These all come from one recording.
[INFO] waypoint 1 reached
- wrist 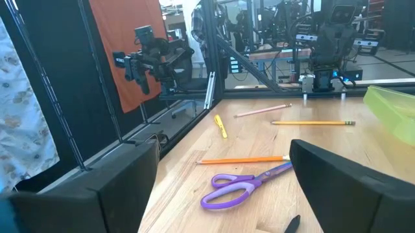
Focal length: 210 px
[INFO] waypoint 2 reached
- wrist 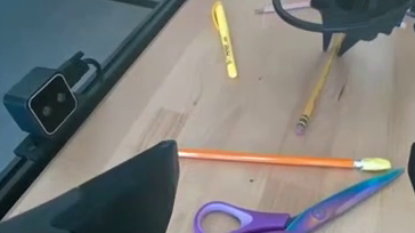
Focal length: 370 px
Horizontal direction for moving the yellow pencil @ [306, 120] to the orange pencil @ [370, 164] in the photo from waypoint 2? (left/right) Right
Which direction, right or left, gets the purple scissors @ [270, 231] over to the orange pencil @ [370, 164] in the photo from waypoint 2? Right
